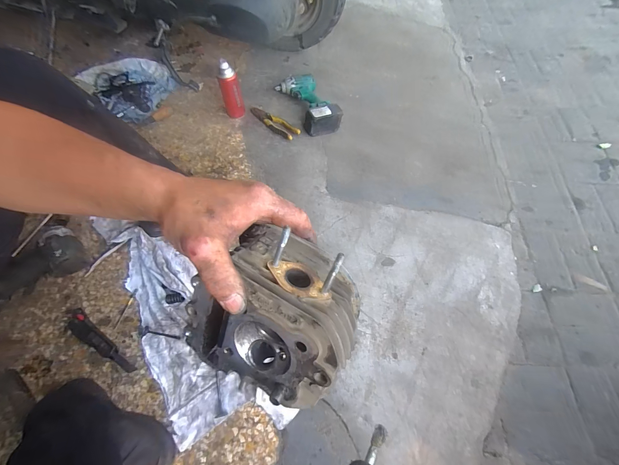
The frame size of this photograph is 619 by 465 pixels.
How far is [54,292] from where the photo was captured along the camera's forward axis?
65.0 centimetres

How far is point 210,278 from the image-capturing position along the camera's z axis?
0.635ft

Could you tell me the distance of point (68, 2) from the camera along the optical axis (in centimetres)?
83.7

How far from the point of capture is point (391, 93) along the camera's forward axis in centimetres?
105.2

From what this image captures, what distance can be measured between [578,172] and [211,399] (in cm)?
134.9

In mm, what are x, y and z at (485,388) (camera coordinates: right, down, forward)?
(417, 369, 679)

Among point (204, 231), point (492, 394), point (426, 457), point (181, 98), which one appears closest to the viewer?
point (204, 231)

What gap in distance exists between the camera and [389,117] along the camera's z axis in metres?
0.99

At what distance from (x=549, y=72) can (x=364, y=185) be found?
3.790 feet

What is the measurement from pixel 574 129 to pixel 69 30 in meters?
1.98

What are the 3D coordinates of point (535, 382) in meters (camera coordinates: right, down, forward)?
(0.563, 0.374, 0.719)

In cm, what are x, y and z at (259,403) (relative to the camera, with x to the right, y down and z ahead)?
(-9.7, 32.6, 53.9)

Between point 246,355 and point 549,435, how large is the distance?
83.3 centimetres

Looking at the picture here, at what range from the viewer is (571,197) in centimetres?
96.8

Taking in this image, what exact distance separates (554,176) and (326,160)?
2.699 ft

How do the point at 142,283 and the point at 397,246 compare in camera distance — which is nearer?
the point at 142,283

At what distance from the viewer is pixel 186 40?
110.0 cm

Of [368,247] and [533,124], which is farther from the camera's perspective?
[533,124]

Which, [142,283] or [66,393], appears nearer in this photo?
[66,393]

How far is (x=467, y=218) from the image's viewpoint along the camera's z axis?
0.86 metres

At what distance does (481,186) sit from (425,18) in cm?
92.1

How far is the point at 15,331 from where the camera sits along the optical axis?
60.9 centimetres

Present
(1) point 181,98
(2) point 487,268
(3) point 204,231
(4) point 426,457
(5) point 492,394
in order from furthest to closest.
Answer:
(1) point 181,98
(2) point 487,268
(5) point 492,394
(4) point 426,457
(3) point 204,231
